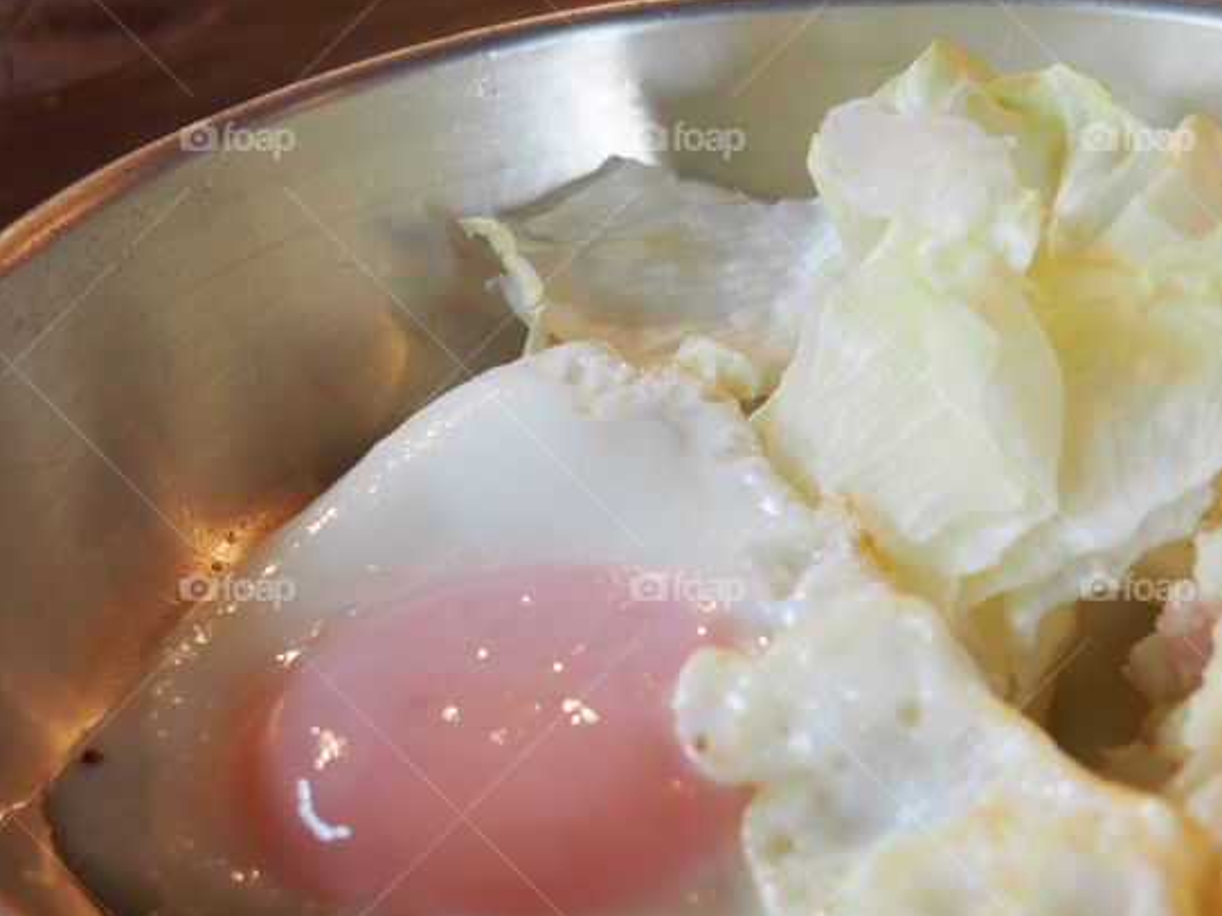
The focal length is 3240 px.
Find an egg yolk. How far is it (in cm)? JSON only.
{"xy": [493, 750], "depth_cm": 29.4}
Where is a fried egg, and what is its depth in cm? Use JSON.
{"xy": [487, 764], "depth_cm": 29.4}
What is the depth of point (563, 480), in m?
0.317
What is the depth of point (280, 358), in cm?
35.4
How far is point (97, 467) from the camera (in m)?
0.337
